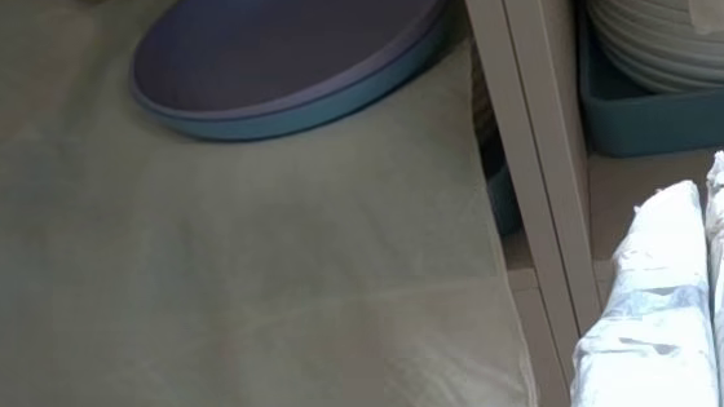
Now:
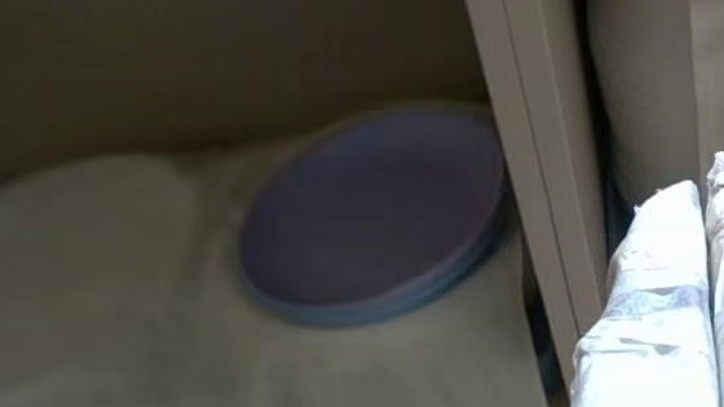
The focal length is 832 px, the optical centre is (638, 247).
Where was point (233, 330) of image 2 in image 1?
[122, 153]
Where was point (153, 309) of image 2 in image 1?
[31, 136]
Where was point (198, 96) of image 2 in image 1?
out of view
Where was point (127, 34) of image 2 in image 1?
out of view
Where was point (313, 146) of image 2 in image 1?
out of view
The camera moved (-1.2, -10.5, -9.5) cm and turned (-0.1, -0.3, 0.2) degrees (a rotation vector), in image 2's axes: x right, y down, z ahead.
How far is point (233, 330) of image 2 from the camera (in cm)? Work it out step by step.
Match in image 1: (122, 153)
Lens distortion: small
Corrected for the turn = (122, 153) rotated by (0.1, 0.3, -0.2) degrees = (128, 154)
Parallax in y = 154 - 330 = -176 px
Pixels from centre = 154 - 247 = -93 px
Depth = (focal length * move down - pixels from centre * move ahead) / parallax = (832 * (-10.5) - (-93) * (-9.5)) / (-176) = (-8736 - 883.5) / (-176) = -9619.5 / (-176) = 54.7 cm
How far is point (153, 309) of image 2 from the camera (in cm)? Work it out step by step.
Match in image 1: (31, 136)
Lens distortion: too large to triangulate
Depth by eye ~ 56.6 cm
